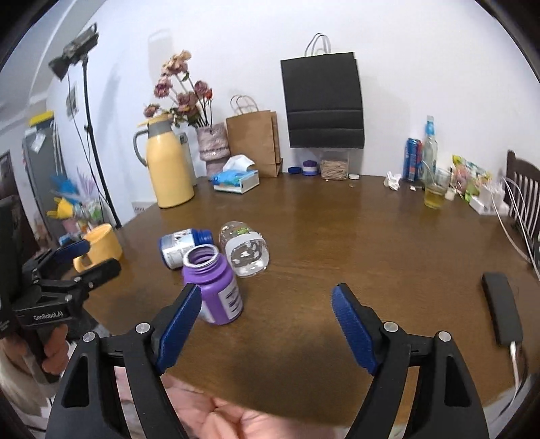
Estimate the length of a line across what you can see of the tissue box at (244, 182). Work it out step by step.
Physical size ≈ 13.3 cm
Endpoints: (221, 191), (258, 178)
Size in the image = sqrt((258 - 221)^2 + (191 - 178)^2) = 39 px
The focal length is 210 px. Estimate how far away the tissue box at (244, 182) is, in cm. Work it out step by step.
Depth = focal length * physical size / size in the image = 210 * 13.3 / 39 = 71.6 cm
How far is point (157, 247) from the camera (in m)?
0.441
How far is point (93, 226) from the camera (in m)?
1.342
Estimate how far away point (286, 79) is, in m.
0.551
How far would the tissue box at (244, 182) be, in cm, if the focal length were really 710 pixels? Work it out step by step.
Depth = focal length * physical size / size in the image = 710 * 13.3 / 39 = 242.1 cm
